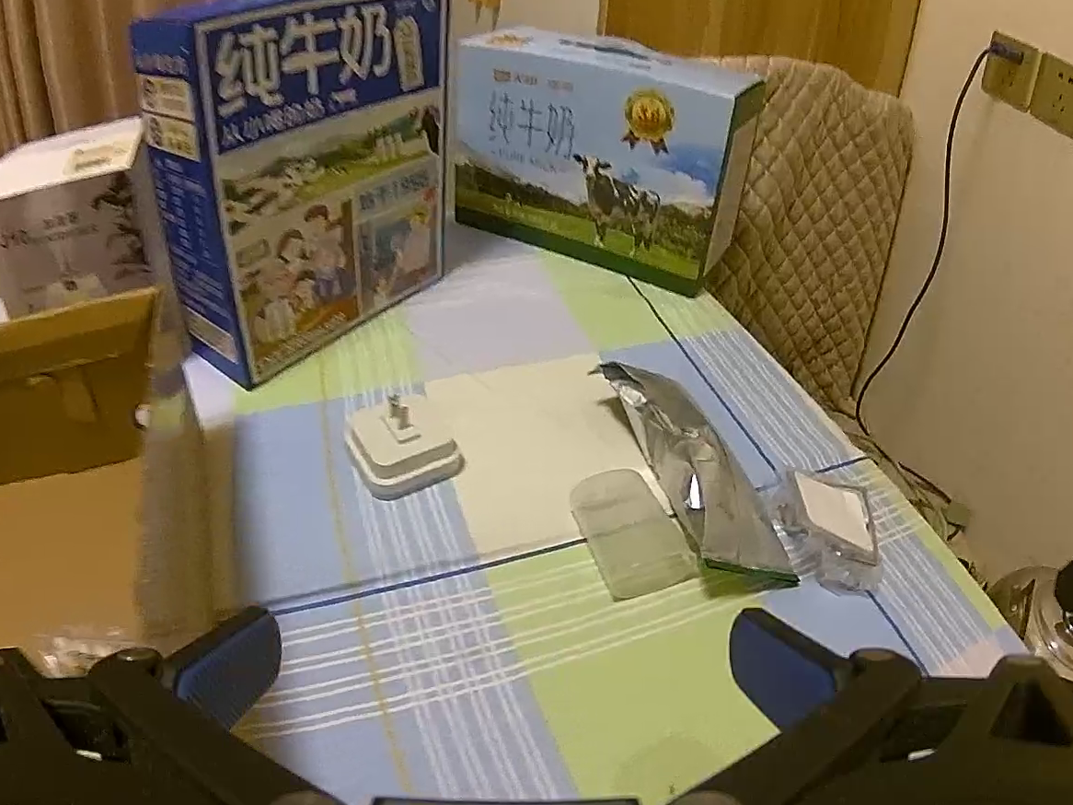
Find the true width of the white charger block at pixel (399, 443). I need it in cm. 6 centimetres
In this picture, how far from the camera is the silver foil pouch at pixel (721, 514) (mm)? 375 millimetres
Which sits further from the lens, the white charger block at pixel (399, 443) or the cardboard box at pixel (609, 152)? the cardboard box
